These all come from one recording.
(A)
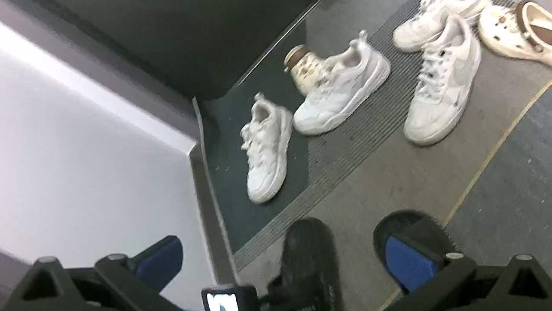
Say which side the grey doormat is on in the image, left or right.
right
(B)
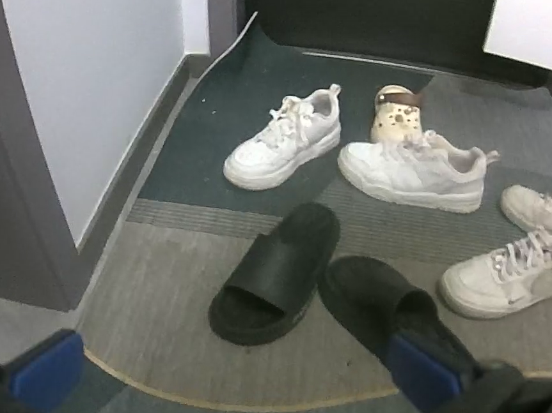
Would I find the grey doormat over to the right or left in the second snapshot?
left
